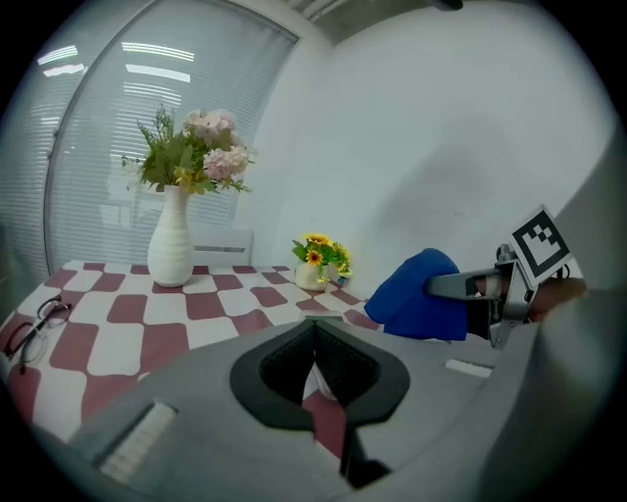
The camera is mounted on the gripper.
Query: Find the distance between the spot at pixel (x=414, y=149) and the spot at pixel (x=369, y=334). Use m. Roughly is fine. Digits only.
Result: 0.54
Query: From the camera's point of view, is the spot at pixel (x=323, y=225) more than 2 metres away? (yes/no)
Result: No
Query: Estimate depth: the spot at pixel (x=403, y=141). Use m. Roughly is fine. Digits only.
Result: 0.38
